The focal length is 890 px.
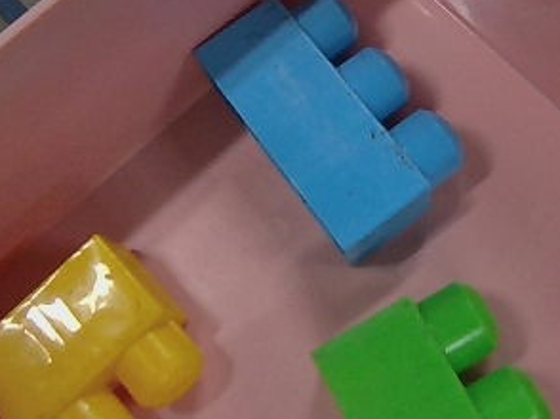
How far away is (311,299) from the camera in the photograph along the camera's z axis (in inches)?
13.18

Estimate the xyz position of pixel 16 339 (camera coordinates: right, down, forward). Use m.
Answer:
(-0.088, 0.043, 0.314)

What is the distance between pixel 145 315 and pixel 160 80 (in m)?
0.09

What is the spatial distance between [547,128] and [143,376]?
173 millimetres

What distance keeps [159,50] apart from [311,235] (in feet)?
0.29

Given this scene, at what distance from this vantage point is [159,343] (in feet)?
1.02

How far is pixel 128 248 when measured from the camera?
1.152 ft

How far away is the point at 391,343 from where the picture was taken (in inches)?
11.49

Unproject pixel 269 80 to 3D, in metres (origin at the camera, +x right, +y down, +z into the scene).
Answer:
(-0.004, -0.046, 0.319)

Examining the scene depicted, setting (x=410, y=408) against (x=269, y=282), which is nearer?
(x=410, y=408)

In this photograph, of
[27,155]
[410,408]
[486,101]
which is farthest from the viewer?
[486,101]

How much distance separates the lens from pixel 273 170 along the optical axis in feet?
1.14

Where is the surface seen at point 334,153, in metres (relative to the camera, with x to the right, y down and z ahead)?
(0.019, -0.020, 0.309)

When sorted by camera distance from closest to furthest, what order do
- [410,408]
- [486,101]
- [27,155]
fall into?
1. [410,408]
2. [27,155]
3. [486,101]

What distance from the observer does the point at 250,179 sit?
0.35 m

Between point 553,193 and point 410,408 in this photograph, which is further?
point 553,193

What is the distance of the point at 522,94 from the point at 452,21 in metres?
0.04

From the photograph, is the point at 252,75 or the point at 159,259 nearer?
the point at 252,75

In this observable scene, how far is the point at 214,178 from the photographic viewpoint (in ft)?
1.15

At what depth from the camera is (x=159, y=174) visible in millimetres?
355

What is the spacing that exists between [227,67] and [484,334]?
0.13 m

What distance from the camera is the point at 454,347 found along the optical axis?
291 millimetres

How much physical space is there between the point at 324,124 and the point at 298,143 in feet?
0.04
